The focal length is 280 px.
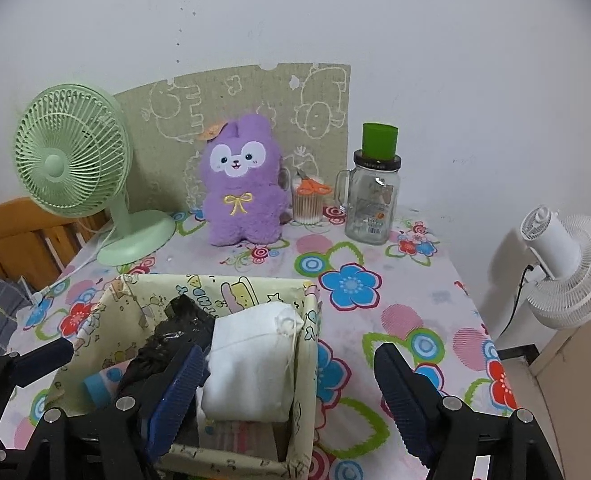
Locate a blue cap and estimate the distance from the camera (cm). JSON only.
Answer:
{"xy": [97, 387], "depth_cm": 15.0}

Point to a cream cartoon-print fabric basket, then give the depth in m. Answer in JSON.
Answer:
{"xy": [245, 461], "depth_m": 0.105}

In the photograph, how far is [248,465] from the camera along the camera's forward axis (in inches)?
4.05

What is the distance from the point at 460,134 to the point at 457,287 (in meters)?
0.321

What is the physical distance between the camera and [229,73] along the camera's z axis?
417 mm

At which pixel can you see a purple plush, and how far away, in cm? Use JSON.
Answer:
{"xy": [241, 183], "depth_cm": 41.1}

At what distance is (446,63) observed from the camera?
1.257 ft

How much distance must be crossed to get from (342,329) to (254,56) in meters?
0.454

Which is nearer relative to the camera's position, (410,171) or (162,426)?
(162,426)

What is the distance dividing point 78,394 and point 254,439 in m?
0.149

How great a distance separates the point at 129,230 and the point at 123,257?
63mm

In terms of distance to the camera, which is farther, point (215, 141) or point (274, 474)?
point (215, 141)

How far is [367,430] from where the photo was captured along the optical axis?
19.6 cm

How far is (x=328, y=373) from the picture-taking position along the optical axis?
0.819 feet

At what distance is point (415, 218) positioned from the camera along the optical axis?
0.513 meters

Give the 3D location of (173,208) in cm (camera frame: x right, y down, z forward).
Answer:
(-26.6, -7.4, 56.2)

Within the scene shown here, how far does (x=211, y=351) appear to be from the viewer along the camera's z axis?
0.198 m

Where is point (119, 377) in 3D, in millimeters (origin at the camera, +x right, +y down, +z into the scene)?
(-140, 104, 165)

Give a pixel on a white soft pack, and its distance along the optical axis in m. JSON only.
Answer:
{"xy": [254, 362], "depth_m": 0.170}

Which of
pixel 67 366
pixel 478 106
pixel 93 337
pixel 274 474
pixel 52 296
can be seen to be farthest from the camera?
pixel 478 106

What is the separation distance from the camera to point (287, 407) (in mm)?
151
